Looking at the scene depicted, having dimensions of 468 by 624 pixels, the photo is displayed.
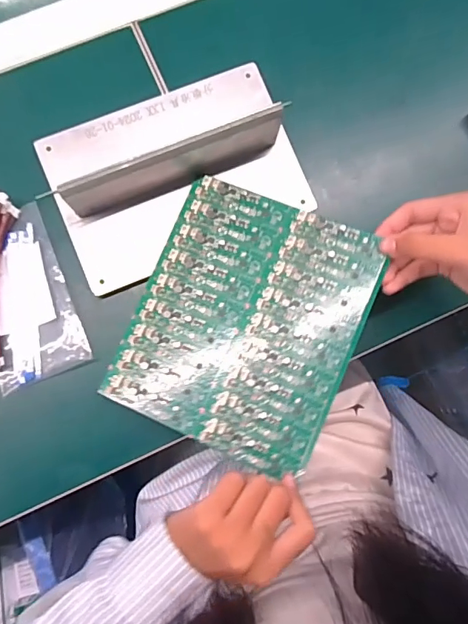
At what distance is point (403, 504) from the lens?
1.268ft

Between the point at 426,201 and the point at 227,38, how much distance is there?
24.1 cm

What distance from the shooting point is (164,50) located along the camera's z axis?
413 millimetres

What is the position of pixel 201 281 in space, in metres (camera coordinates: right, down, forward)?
(-0.026, -0.025, 0.374)

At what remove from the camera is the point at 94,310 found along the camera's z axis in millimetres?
383

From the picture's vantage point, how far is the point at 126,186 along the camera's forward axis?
36.0 cm

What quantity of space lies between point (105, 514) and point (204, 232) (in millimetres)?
441

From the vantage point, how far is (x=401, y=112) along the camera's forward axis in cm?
42.3

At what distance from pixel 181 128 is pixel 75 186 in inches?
4.51

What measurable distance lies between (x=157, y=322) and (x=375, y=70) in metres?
0.31

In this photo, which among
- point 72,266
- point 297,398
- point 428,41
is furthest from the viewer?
point 428,41

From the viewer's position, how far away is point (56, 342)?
0.38 meters

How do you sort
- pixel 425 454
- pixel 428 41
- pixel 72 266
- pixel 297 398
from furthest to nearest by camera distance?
pixel 425 454 → pixel 428 41 → pixel 72 266 → pixel 297 398

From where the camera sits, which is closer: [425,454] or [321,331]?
[321,331]

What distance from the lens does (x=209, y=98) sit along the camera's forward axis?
0.40 meters

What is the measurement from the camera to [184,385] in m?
0.37

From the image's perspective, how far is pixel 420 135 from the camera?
417mm

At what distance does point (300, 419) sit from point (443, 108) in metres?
0.31

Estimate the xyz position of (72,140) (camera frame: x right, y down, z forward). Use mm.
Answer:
(-136, -144, 388)

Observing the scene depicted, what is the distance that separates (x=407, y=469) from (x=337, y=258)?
226 millimetres

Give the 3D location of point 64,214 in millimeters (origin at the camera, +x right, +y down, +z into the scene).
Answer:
(-140, -80, 381)

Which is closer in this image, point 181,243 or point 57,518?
point 181,243
